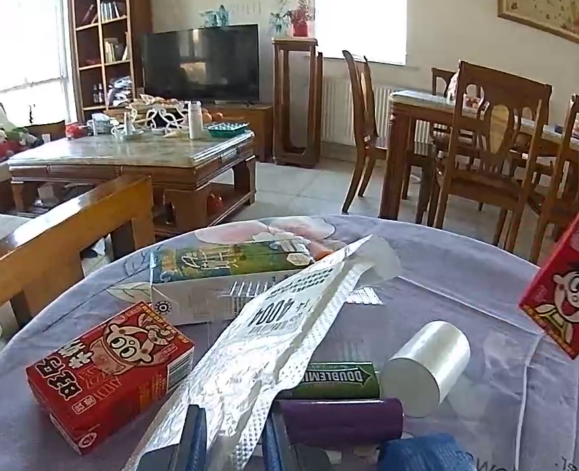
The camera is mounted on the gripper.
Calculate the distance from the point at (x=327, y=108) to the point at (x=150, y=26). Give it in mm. ~1996 mm
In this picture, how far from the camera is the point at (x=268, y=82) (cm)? ~343.2 cm
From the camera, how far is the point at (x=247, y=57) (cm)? ~331.7 cm
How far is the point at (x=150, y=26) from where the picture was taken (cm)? ~365.5 cm
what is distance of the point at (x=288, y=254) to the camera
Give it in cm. ~30.2 cm
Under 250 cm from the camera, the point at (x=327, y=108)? nope
